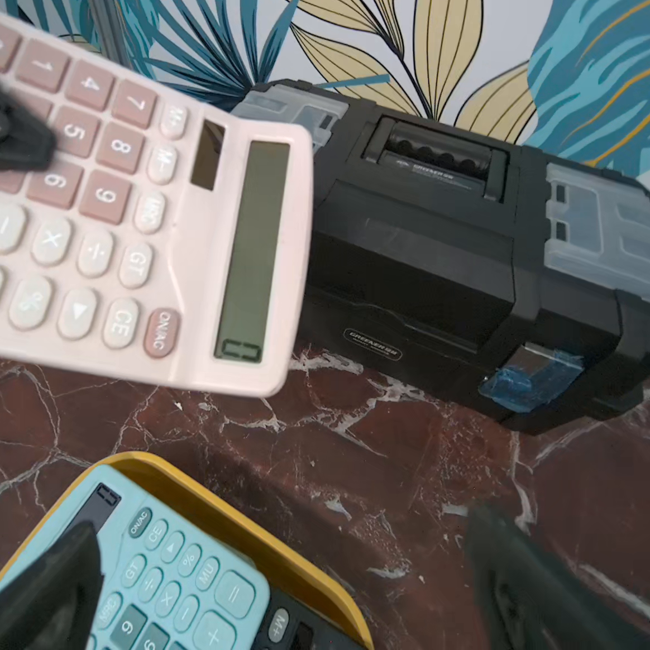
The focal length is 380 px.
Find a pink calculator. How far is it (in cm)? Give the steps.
Location: (121, 264)
Edge pixels: (38, 363), (99, 57)
Span in the image = sqrt((99 - 38)^2 + (363 - 57)^2) = 312 px
Real span ≈ 11.6 cm
Depth = focal length * real span / span in the image = 380 * 11.6 / 312 = 14.1 cm
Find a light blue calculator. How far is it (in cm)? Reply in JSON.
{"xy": [184, 595], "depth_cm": 23.2}
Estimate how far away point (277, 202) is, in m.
0.161
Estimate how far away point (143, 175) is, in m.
0.149
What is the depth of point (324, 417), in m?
0.390
